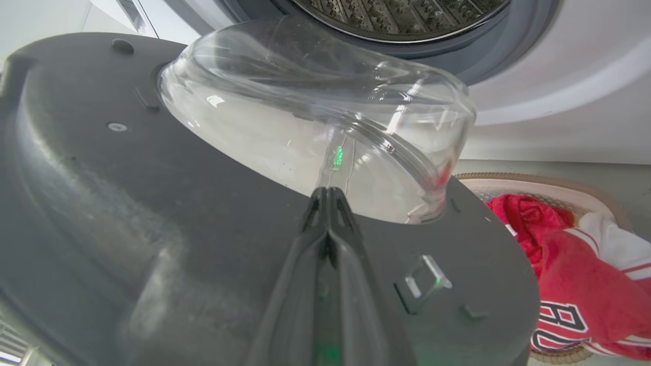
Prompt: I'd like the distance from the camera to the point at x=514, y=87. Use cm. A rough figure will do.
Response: 28 cm

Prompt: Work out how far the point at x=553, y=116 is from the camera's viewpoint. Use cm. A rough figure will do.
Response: 28 cm

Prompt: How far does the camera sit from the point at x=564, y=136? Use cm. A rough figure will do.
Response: 33 cm

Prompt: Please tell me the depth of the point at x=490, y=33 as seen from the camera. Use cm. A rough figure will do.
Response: 25 cm

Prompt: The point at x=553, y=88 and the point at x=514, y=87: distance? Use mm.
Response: 36 mm

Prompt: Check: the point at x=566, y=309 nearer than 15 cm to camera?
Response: nope

